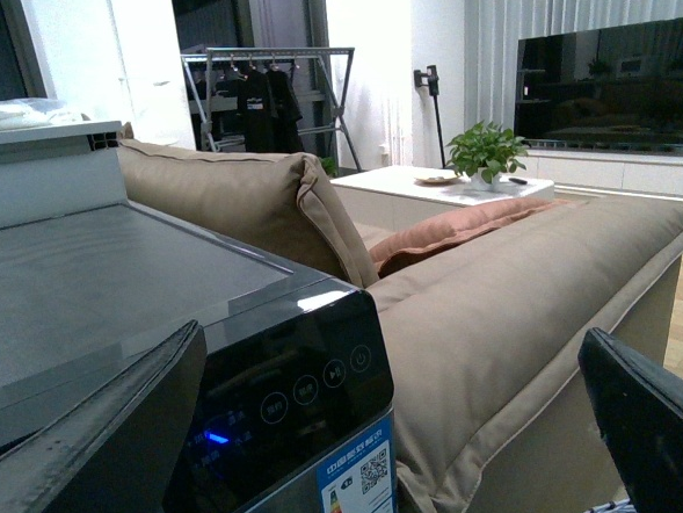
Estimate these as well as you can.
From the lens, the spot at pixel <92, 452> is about 6.4 cm away.
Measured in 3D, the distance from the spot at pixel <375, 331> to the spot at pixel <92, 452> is 26.3 cm.
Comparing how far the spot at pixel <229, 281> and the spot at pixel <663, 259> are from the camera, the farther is the spot at pixel <663, 259>.
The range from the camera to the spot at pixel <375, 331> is 31.9 cm.
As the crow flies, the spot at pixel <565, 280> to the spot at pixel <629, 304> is 16.8 cm.
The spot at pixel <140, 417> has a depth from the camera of 7.5 cm.
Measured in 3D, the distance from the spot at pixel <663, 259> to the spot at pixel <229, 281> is 82.7 cm.
